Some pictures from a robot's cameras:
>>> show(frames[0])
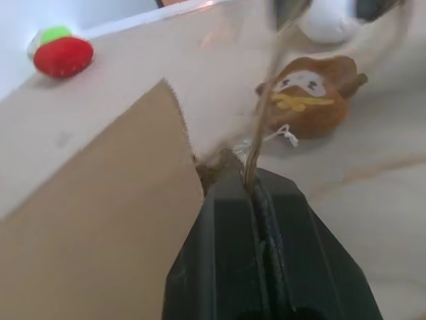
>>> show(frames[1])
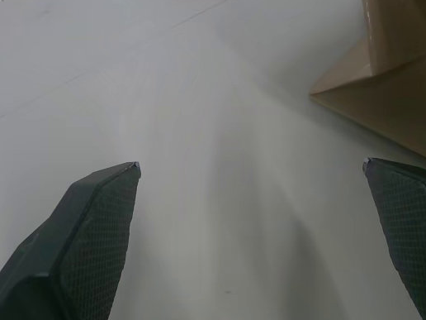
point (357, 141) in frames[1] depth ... 155 mm.
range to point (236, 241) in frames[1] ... 136 mm.
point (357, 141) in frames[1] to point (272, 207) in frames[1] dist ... 55 mm.
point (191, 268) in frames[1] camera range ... 131 mm.
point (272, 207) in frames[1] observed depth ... 142 mm.
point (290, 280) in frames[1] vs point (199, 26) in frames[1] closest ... Point (290, 280) in frames[1].
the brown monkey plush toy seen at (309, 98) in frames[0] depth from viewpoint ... 310 mm.
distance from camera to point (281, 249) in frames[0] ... 64 mm.
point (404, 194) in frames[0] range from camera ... 251 mm.
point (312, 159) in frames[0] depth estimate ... 306 mm.
